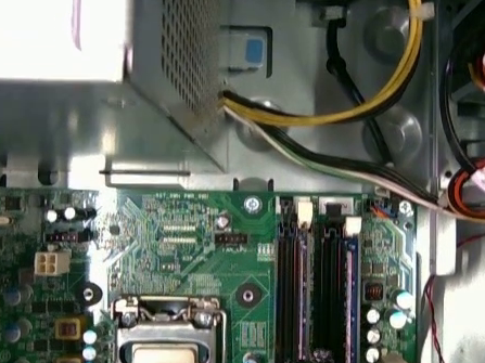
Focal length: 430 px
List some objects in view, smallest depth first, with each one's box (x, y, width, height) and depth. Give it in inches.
white power connector: [34, 250, 37, 26]; 7.4 in
black cable bundle: [260, 125, 177, 79]; 7.9 in

